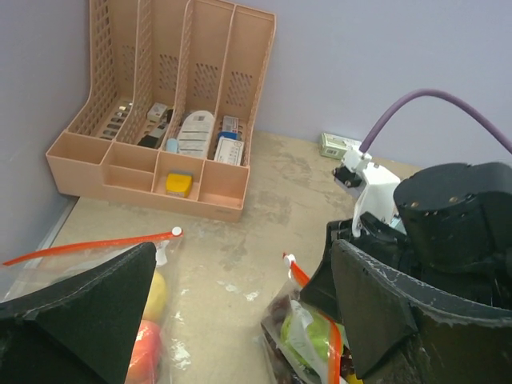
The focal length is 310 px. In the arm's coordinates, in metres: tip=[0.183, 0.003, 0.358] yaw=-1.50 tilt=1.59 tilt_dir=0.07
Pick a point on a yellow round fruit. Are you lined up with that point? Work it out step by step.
Yellow round fruit: pixel (157, 298)
Where the gripper would land if it went straight down: below the image
Offset right in the image ≈ -0.063 m
Offset up in the image ≈ 0.101 m
Image right, in the arm's axes = (cos(yaw), sin(yaw)) = (cos(-1.50), sin(-1.50)) = (0.071, -0.997)
Image up, in the arm's axes = (-sin(yaw), cos(yaw)) = (0.997, 0.071)
Move = offset right × image right + offset up × image up = -0.063 × (0.071, -0.997) + 0.101 × (0.997, 0.071) = (0.096, 0.070) m
Target = tip + move = (0.183, 0.003) + (0.096, 0.070) = (0.279, 0.073) m
Length of the move = √(0.096² + 0.070²) = 0.119 m
Lined up (within 0.02 m)? 0.119 ≥ 0.02, so no
